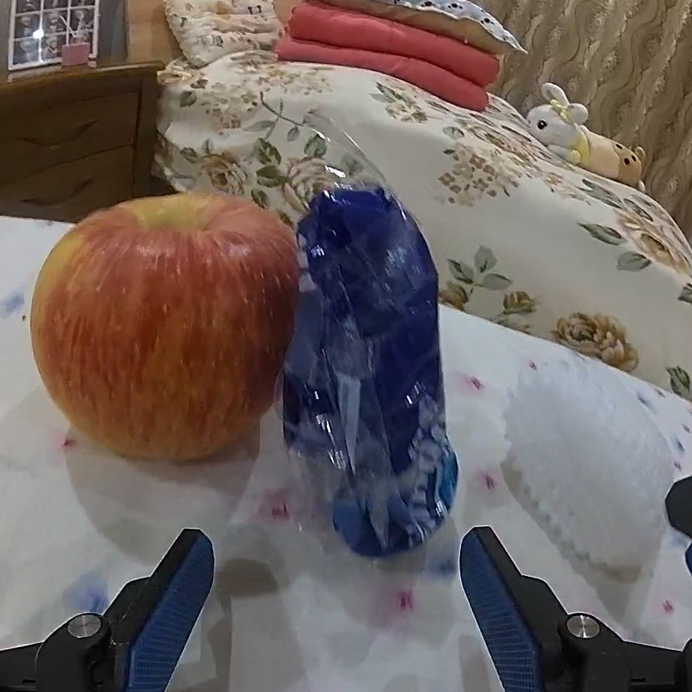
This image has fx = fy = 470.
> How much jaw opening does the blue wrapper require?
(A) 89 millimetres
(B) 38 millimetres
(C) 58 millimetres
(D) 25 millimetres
B
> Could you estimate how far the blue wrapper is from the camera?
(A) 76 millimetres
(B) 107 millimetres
B
